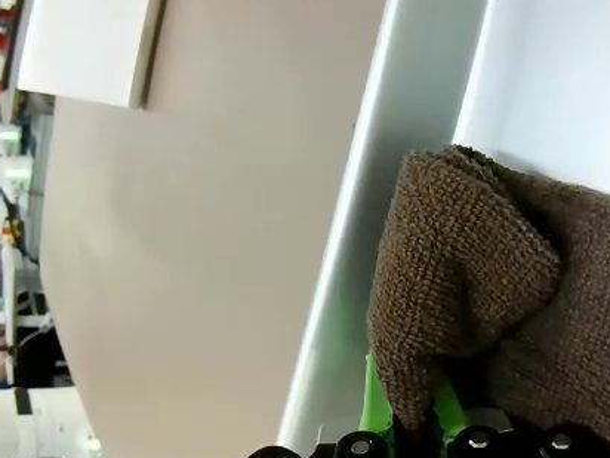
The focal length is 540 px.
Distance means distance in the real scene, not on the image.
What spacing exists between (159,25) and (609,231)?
1.198 feet

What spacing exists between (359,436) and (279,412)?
13.0cm

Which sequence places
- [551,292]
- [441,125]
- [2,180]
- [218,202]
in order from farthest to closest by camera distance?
1. [2,180]
2. [218,202]
3. [441,125]
4. [551,292]

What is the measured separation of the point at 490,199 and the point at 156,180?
285 mm

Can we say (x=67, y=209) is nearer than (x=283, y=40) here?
No

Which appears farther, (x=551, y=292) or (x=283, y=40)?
(x=283, y=40)

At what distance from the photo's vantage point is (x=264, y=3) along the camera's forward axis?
0.829 feet

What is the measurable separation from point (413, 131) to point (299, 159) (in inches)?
2.85

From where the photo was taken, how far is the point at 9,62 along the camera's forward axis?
1.732 metres

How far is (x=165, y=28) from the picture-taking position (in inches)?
14.60

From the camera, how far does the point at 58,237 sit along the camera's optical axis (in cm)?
68.8

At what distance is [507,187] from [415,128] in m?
0.037

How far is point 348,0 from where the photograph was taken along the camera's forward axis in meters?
0.199

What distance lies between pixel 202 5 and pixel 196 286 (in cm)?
17.4

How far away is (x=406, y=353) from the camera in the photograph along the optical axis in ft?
0.378

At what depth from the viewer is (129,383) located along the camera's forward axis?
1.302 feet

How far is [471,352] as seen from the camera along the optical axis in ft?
0.389

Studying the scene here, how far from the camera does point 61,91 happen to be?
0.382m

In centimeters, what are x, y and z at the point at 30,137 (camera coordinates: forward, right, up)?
(199.9, -112.4, 37.6)

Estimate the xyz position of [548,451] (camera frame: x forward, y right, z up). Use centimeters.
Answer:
(9.0, 4.6, -4.2)

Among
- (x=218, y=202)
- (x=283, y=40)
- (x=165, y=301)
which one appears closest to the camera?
(x=283, y=40)

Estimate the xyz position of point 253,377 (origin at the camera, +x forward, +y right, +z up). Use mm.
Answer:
(242, -24, -68)

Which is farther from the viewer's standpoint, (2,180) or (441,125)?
(2,180)
